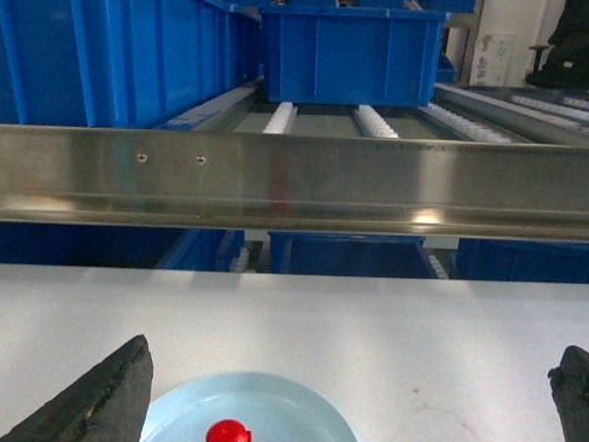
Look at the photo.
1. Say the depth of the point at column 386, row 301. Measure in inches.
20.9
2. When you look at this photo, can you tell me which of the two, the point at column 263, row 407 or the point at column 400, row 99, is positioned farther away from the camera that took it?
point at column 400, row 99
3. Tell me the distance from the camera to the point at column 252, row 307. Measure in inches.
20.4
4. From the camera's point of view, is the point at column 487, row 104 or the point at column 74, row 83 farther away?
point at column 487, row 104
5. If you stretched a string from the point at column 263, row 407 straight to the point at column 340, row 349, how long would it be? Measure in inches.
4.1
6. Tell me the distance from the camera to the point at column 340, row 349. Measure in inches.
18.1
